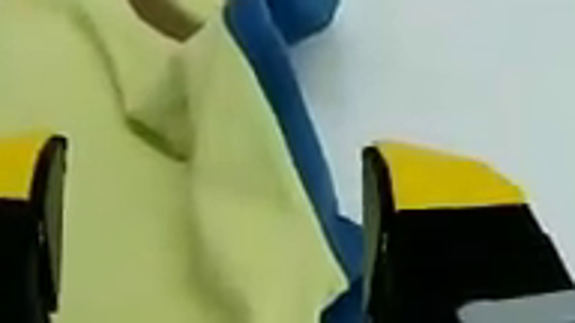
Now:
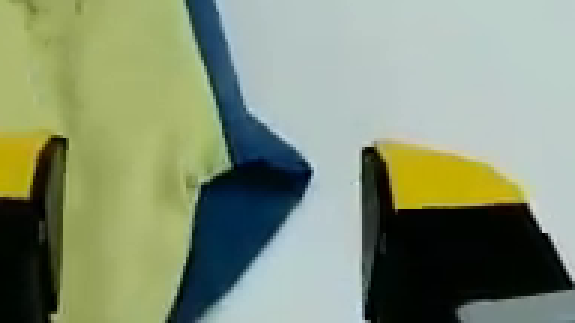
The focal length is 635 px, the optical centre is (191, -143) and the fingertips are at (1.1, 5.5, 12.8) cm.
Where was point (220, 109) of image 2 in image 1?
[326, 232]
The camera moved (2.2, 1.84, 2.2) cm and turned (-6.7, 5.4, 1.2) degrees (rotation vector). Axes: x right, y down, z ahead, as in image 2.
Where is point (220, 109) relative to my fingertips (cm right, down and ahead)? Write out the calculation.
Match in image 1: (326, 232)
Lens distortion: too large to triangulate
Estimated depth ≈ 21.5 cm
Right of the camera ≈ 1.0 cm
Down from the camera ≈ 9.1 cm
Offset = (right, down, depth) - fingertips = (1.0, 9.1, 21.5) - (1.1, 5.5, 12.8) = (-0.1, 3.6, 8.7) cm
Between the fingers? no
